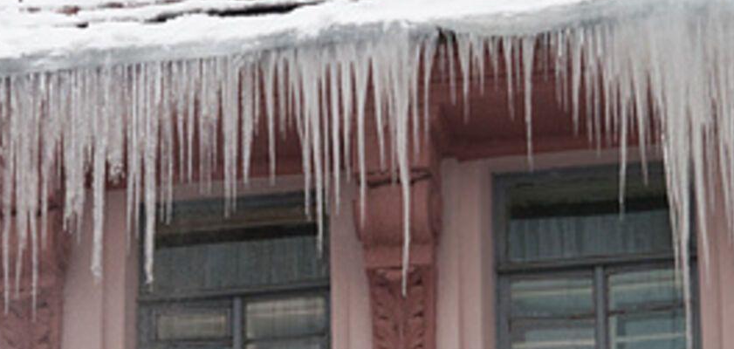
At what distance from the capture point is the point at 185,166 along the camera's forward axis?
16202mm

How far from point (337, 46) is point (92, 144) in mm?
1152

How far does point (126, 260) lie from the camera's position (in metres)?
16.3

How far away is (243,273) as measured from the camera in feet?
53.6

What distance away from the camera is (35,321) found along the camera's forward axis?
16.0 meters

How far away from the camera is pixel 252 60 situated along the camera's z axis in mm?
15824

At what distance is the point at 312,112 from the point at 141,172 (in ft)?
2.86

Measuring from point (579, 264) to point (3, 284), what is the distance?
247cm

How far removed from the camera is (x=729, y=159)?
1567 centimetres

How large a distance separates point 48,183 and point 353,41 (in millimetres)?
1506

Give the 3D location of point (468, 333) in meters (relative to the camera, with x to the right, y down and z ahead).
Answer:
(0.42, 0.67, 15.80)

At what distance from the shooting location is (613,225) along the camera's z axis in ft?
52.9

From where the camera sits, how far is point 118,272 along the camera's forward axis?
16.2 meters

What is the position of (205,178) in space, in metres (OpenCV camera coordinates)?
(-0.70, 0.02, 16.25)

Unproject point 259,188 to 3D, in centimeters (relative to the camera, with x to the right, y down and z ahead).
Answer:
(-47, 6, 1636)

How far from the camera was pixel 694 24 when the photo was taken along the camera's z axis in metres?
15.6

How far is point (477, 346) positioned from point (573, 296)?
52 cm

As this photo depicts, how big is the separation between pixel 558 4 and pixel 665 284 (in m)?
1.32
